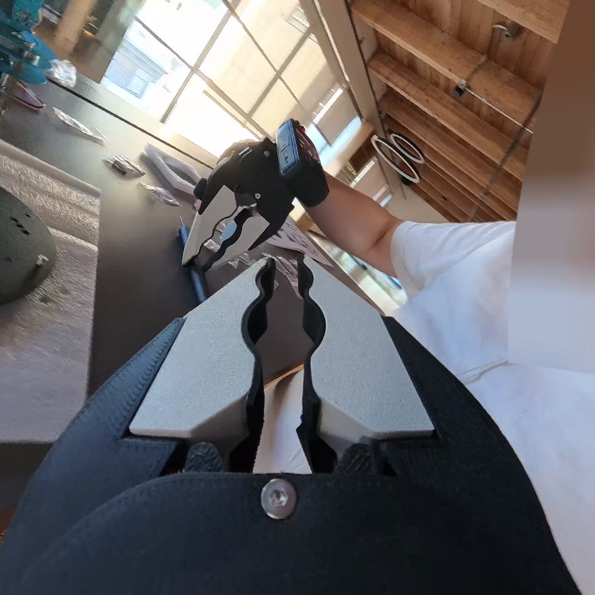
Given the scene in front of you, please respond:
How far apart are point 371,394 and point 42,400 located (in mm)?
167

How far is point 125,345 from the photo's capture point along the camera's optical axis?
0.690 feet

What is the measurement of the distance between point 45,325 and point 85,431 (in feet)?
0.505

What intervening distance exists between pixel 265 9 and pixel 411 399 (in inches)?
199.43

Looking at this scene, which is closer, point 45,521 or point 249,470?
point 45,521

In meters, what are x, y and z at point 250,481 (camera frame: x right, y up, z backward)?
(-0.008, -0.031, -0.053)

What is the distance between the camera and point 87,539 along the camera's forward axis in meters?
0.046

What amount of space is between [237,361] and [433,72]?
19.050 feet

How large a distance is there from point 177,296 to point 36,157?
202 mm

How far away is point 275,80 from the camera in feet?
14.858

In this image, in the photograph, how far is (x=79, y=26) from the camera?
2.267 m

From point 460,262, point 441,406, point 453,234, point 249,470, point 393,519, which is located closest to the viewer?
point 393,519

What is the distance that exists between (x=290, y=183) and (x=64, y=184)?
0.225 m

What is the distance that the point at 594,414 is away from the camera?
0.182 meters

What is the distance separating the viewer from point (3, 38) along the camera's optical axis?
0.848ft

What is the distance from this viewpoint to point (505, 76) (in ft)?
11.042

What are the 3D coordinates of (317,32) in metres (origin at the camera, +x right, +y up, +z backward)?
(0.289, 3.839, -4.276)

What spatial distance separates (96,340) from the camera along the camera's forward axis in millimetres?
196

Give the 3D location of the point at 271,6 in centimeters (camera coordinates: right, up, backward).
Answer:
(-31.9, 361.6, -363.3)

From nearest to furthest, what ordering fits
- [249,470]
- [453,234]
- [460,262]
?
[249,470], [460,262], [453,234]

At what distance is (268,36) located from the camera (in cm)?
391.7

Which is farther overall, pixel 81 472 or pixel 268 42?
pixel 268 42

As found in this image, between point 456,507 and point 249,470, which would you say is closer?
point 456,507
